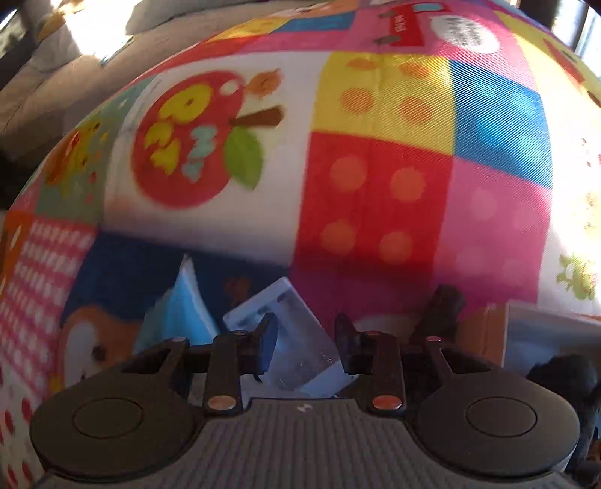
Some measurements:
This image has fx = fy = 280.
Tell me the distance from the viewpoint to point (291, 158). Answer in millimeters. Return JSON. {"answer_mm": 184}
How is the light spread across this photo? It is uneven, with bright light at the top left and right and darker shadow lower down.
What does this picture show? A black two-fingered gripper is held over a few small items, including a translucent white object and something light blue, on a colourful patchwork-patterned cloth.
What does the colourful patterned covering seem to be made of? It seems to be made of printed fabric.
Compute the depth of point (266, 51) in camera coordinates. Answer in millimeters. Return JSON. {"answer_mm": 210}
